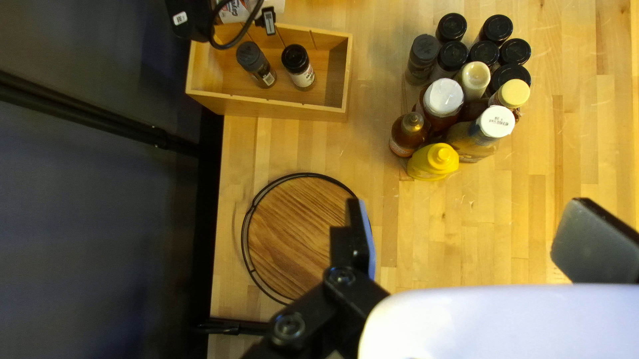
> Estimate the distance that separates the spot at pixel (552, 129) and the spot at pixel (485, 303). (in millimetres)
681mm
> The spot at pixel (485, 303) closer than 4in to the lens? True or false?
True
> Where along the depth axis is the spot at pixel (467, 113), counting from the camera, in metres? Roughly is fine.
0.54m
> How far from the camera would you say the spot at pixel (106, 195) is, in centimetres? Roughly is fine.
62cm
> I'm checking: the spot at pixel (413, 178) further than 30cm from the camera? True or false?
True
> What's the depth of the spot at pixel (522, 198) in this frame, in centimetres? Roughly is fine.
62cm
